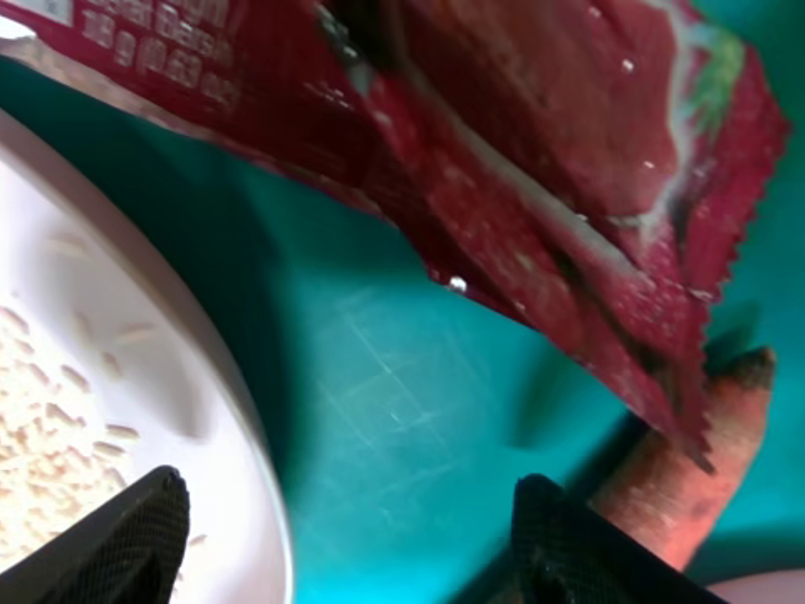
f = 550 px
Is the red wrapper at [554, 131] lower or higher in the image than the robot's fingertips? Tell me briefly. The red wrapper at [554, 131] is higher in the image.
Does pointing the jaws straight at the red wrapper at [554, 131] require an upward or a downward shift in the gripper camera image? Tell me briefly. Up, in the camera frame.
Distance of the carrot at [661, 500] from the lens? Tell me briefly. Close to 9.0 cm.
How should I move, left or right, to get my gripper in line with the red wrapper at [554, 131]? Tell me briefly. Right!
